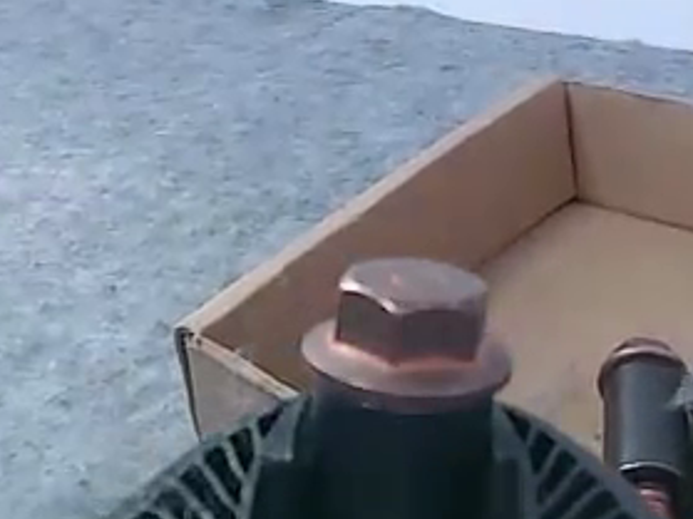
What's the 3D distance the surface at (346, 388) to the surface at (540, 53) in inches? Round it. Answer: approximately 14 in
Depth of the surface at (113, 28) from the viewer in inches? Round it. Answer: approximately 20 in
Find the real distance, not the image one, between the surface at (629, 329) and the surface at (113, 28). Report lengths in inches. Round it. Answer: approximately 12 in
